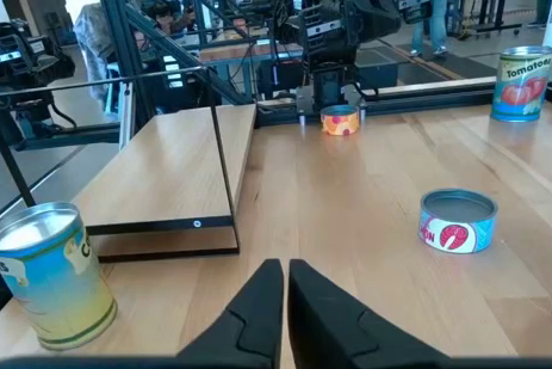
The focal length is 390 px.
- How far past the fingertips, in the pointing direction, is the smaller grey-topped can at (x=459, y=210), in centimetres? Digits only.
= 24
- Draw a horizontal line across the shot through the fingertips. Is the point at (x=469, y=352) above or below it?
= below
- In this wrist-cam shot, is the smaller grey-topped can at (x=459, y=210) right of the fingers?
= yes
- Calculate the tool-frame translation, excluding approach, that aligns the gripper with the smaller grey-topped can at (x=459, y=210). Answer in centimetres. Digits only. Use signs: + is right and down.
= [18, 7]
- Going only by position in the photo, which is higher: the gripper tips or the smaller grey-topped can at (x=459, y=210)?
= the smaller grey-topped can at (x=459, y=210)
